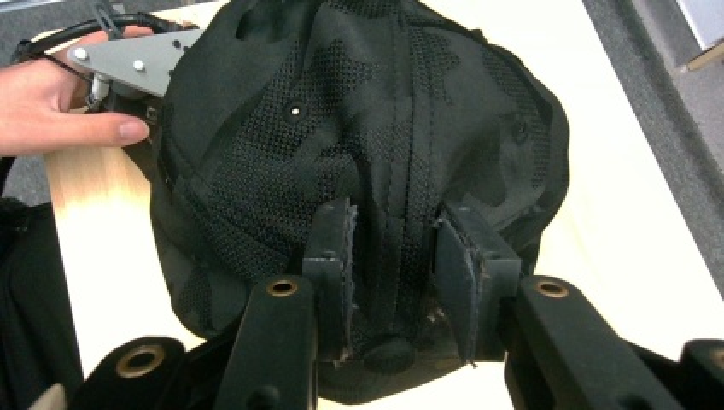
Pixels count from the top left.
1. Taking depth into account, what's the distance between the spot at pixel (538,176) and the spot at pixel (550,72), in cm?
35.2 cm
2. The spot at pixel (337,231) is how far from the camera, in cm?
8.5 cm
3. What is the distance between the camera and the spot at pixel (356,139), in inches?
4.0 in
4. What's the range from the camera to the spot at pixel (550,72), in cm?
42.2 cm
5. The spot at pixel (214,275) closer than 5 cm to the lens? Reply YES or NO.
NO
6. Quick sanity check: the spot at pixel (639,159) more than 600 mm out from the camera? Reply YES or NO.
NO
